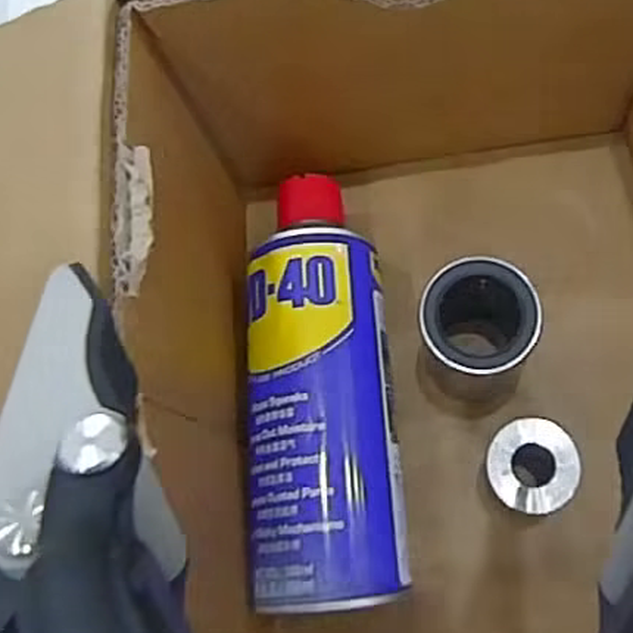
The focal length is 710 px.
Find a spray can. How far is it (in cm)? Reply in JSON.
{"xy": [323, 427], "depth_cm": 28.2}
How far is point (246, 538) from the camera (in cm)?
29.0
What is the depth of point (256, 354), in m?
0.304
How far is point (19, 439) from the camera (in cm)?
9.0
